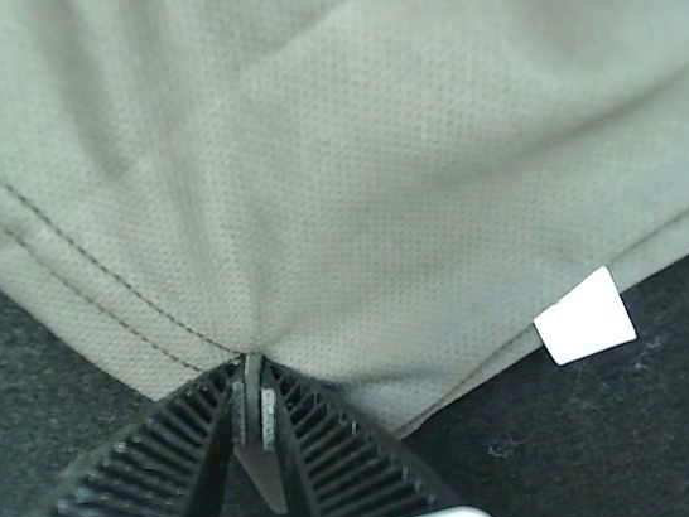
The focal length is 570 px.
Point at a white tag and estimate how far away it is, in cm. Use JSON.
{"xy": [586, 318], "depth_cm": 14.5}
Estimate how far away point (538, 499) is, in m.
0.152
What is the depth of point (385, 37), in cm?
12.5
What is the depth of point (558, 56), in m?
0.126
